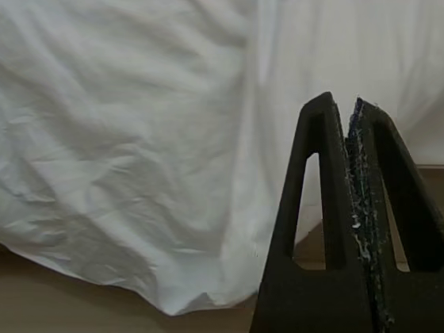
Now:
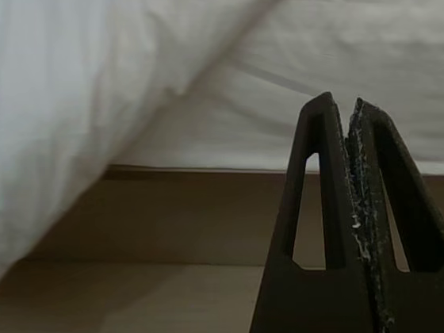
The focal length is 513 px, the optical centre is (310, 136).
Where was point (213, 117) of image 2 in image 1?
out of view
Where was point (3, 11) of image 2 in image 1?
[314, 5]
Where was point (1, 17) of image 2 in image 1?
[312, 11]
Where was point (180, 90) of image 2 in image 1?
out of view
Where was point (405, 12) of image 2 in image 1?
out of view
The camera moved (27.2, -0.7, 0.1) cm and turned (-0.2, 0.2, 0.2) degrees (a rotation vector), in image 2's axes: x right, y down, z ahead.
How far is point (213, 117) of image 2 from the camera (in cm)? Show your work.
In image 1: out of view, so can't triangulate
Depth by eye ≈ 55.9 cm
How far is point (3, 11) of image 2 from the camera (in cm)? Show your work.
In image 1: (314, 5)
Lens distortion: small
Without the rotation = (314, 5) rotated by (0.2, -0.2, -0.2) degrees = (312, 3)
Parallax in x = 312 − 3 = 309 px
Pixels from centre = 312 − 310 = 2 px
Depth = (focal length × move right − pixels from centre × move ahead) ÷ parallax = (513 × 27.2 − 2 × 0.1) ÷ 309 = (13953.6 − 0.2) ÷ 309 = 13953.4 ÷ 309 = 45.2 cm
